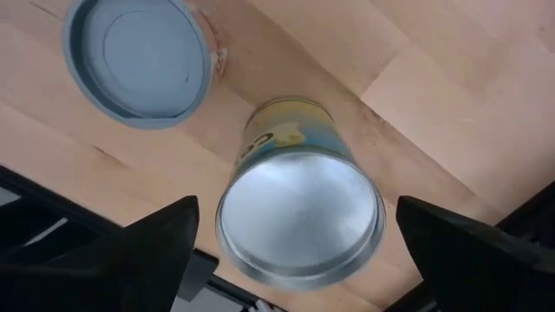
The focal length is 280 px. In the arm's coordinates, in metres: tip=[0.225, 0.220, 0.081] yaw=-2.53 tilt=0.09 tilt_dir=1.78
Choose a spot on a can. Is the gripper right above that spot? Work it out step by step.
Can: at (301, 213)
Spot straight below the gripper: (302, 205)
Error right in the picture ~ -0.001 m
Error up in the picture ~ -0.001 m
Picture right, in the arm's axes = (cos(yaw), sin(yaw)) = (cos(-2.53), sin(-2.53)) = (-0.819, -0.574)
Picture up, in the arm's axes = (-sin(yaw), cos(yaw)) = (0.574, -0.819)
Move = error right * picture right + error up * picture up = -0.001 * (-0.819, -0.574) + (-0.001) * (0.574, -0.819) = (0.000, 0.001) m
New position = tip + move = (0.225, 0.220) + (0.000, 0.001) = (0.225, 0.221) m
Length of the move = sqrt(0.000**2 + 0.001**2) = 0.001 m
Lined up (within 0.02 m)? 0.001 < 0.02, so yes
